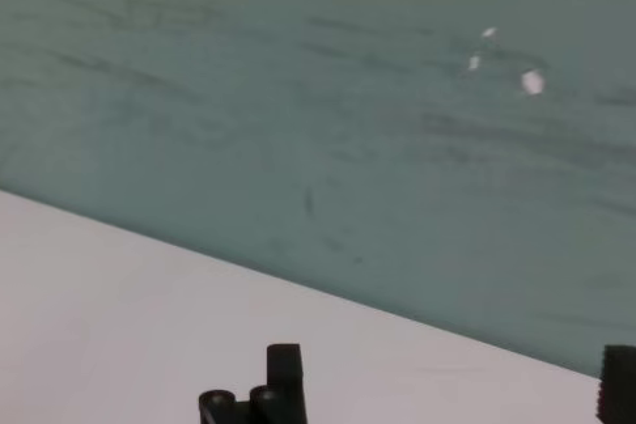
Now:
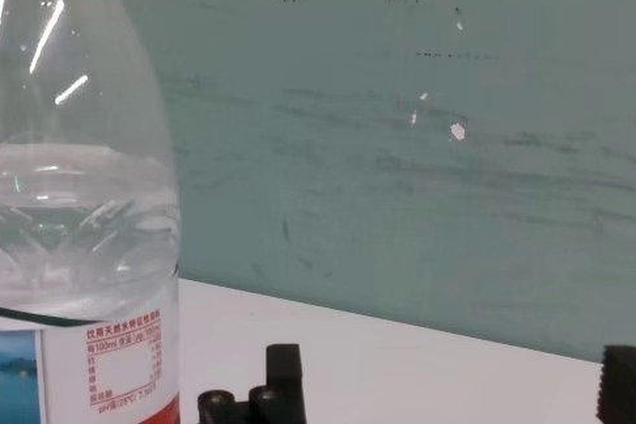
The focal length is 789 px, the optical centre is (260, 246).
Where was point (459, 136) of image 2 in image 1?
[535, 89]
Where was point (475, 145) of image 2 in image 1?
[555, 101]
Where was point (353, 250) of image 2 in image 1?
[394, 234]
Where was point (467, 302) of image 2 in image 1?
[538, 312]
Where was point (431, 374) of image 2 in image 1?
[470, 413]
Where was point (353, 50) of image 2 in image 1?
out of view
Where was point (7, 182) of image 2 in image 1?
out of view
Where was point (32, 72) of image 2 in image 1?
out of view
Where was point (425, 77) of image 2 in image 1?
[492, 6]
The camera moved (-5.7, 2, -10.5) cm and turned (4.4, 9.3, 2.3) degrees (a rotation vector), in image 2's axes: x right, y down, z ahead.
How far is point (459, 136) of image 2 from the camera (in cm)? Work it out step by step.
Match in image 1: (535, 89)
Lens distortion: small
Without the rotation = (535, 89) rotated by (-4.4, -9.3, -2.3) degrees = (391, 149)
Parallax in x = 391 − 459 = -68 px
Pixels from centre = 391 − 260 = 131 px
Depth = (focal length × move right − pixels from centre × move ahead) / parallax = (789 × (-5.7) − 131 × (-10.5)) / (-68) = (-4497.3 − (-1375.5)) / (-68) = -3121.8 / (-68) = 45.9 cm
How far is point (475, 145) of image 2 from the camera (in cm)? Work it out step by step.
Match in image 1: (555, 101)
Lens distortion: small
Without the rotation = (555, 101) rotated by (-4.4, -9.3, -2.3) degrees = (409, 159)
Parallax in x = 409 − 475 = -66 px
Pixels from centre = 409 − 260 = 149 px
Depth = (focal length × move right − pixels from centre × move ahead) / parallax = (789 × (-5.7) − 149 × (-10.5)) / (-66) = (-4497.3 − (-1564.5)) / (-66) = -2932.8 / (-66) = 44.4 cm
